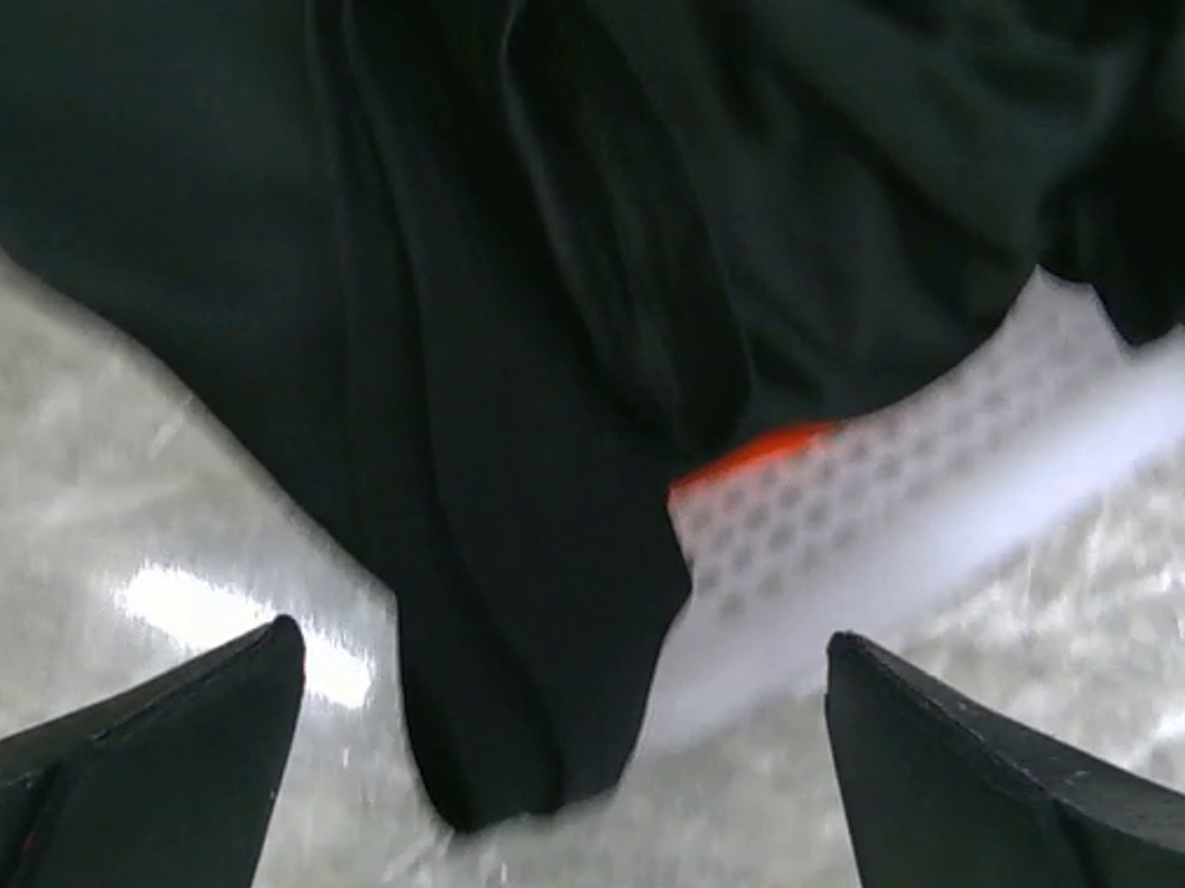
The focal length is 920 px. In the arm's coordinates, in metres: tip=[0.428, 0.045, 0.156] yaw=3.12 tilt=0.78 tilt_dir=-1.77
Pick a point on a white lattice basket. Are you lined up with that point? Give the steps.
White lattice basket: pixel (851, 533)
Spot straight below the gripper: (503, 545)
Offset right in the image ~ 0.071 m
Offset up in the image ~ 0.014 m
Image right, in the arm's axes = (cos(yaw), sin(yaw)) = (cos(3.12), sin(3.12)) = (-1.000, 0.022)
Image up, in the arm's axes = (-sin(yaw), cos(yaw)) = (-0.022, -1.000)
Move = offset right * image right + offset up * image up = 0.071 * (-1.000, 0.022) + 0.014 * (-0.022, -1.000) = (-0.071, -0.012) m
Target = tip + move = (0.428, 0.045) + (-0.071, -0.012) = (0.357, 0.033) m
Distance to move = sqrt((-0.071)**2 + (-0.012)**2) = 0.072 m
Lined up (within 0.02 m)? 0.072 >= 0.02, so no
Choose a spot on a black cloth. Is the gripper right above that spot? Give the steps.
Black cloth: pixel (494, 248)
Spot straight below the gripper: (503, 545)
Offset right in the image ~ -0.009 m
Offset up in the image ~ 0.071 m
Image right, in the arm's axes = (cos(yaw), sin(yaw)) = (cos(3.12), sin(3.12)) = (-1.000, 0.022)
Image up, in the arm's axes = (-sin(yaw), cos(yaw)) = (-0.022, -1.000)
Move = offset right * image right + offset up * image up = -0.009 * (-1.000, 0.022) + 0.071 * (-0.022, -1.000) = (0.007, -0.071) m
Target = tip + move = (0.428, 0.045) + (0.007, -0.071) = (0.435, -0.026) m
Distance to move = sqrt(0.007**2 + (-0.071)**2) = 0.071 m
Lined up (within 0.02 m)? 0.071 >= 0.02, so no
